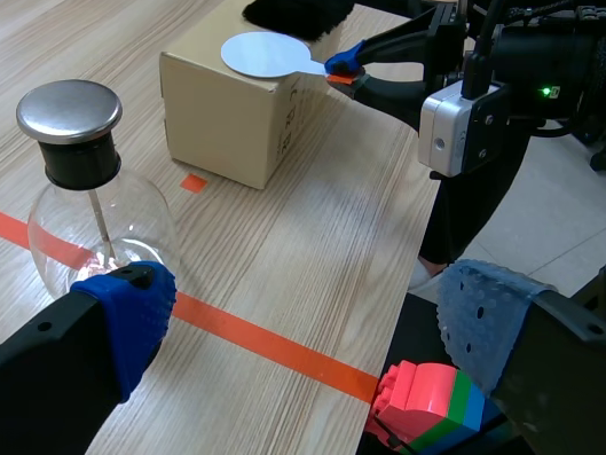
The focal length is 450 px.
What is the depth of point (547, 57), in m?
0.263
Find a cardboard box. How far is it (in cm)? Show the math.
Location: (235, 124)
Endpoints: (192, 29), (289, 150)
Size in the image = √((289 − 192)² + (150 − 29)²) = 155 px
Real size ≈ 13.2 cm
Distance = focal length × real size ÷ size in the image = 450 × 13.2 ÷ 155 = 38.3 cm
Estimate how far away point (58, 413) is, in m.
0.085
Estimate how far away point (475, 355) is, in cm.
10.8
